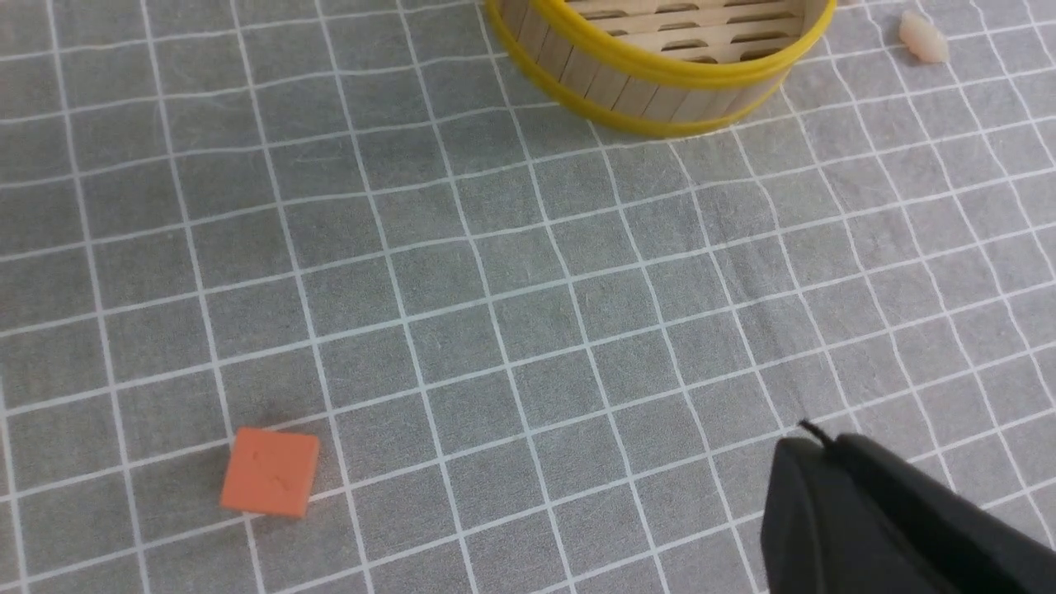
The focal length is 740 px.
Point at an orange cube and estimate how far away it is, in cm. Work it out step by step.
Position in the image: (269, 477)
Opposite edges: (264, 513), (275, 432)
Span in pixels = √((275 - 264)² + (513 - 432)²) = 82 px
Real span ≈ 3.6 cm
Depth = focal length · real span / span in pixels = 740 · 3.6 / 82 = 32.5 cm
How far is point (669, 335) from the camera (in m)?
0.442
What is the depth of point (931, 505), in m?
0.093
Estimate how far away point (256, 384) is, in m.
0.377
